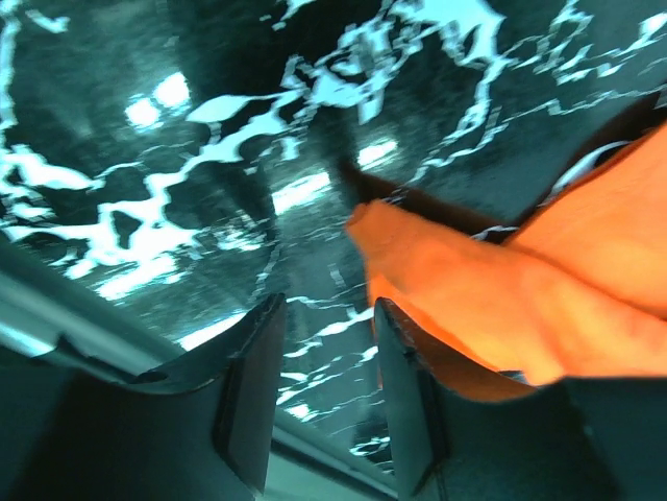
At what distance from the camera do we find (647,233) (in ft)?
0.555

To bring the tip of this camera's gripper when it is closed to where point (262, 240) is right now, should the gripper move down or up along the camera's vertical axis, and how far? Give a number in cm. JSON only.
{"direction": "up", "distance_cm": 2.4}

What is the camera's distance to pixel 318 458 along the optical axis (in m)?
0.325

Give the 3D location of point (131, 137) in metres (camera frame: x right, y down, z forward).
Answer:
(-0.057, -0.033, 0.112)

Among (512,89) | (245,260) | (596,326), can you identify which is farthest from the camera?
(596,326)

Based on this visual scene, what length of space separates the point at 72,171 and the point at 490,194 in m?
0.136

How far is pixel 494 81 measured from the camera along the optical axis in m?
0.116

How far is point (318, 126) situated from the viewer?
0.118 m

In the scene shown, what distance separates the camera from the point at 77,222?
129mm

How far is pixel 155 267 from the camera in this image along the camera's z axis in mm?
149

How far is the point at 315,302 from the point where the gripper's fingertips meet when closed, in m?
0.028

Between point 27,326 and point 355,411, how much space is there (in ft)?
0.614

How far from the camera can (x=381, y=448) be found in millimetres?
324

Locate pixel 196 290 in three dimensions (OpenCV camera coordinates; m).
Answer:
(-0.055, 0.014, 0.161)

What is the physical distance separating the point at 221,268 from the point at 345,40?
0.091 m

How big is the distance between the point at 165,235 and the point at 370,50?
0.088m

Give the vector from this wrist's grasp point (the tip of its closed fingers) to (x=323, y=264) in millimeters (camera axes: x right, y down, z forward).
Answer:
(-3, -15, 11)

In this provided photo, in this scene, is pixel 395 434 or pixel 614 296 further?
pixel 614 296

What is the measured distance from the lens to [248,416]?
9.4cm

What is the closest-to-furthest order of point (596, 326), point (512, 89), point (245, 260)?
1. point (512, 89)
2. point (245, 260)
3. point (596, 326)

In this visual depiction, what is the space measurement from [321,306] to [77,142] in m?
0.109

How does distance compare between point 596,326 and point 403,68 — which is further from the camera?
point 596,326

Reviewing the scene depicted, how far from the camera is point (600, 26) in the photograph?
0.109 metres

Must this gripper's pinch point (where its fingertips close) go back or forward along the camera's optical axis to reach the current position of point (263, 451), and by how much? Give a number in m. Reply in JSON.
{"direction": "back", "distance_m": 0.033}

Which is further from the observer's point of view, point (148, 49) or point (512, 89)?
point (512, 89)

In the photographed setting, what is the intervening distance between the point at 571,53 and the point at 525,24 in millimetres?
19

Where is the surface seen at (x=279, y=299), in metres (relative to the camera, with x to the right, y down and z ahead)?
(-0.020, 0.016, 0.147)
